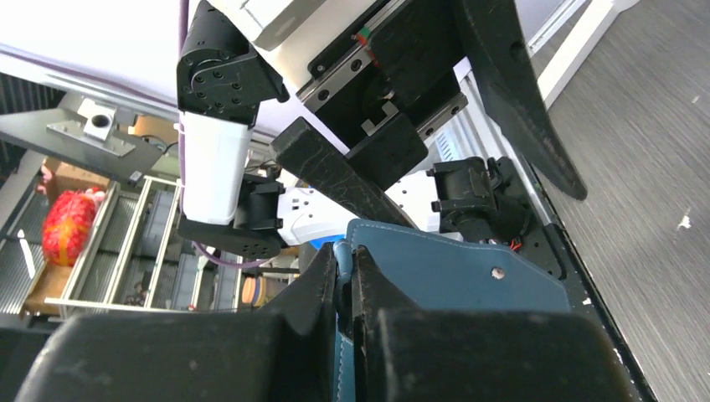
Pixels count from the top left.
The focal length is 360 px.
Query: Work out how far the spot at 131,283 is from the camera's viewpoint. Tell me briefly.
Result: Around 351.3 centimeters.
Query: Work out how far the spot at 659,322 is from the camera's viewpoint. Tell me briefly.
Result: Around 33.1 centimeters.
Query: Work out how far the spot at 390,32 is from the camera's viewpoint. Tell me briefly.
Result: Around 15.2 centimeters.
Query: Work out how far the spot at 77,35 is from the camera's viewpoint. Tell me briefly.
Result: Around 54.3 centimeters.
Query: Work out how far the spot at 349,67 is from the camera's viewpoint. Tell me briefly.
Result: Around 16.1 centimeters.
